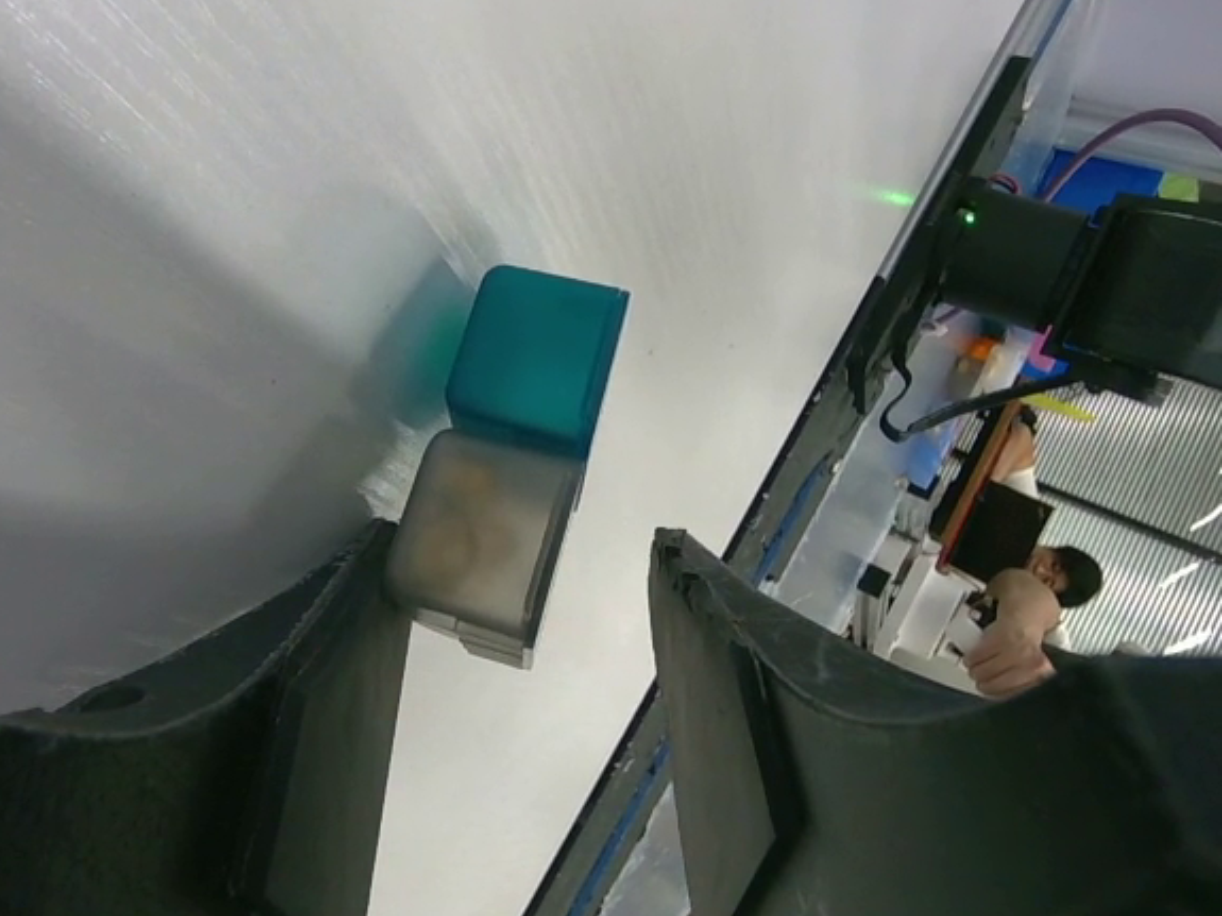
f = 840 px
The teal-blue plastic cube @ (538,345) width?
21 mm
Estimate depth: the teal-blue plastic cube @ (538,345).
119 mm
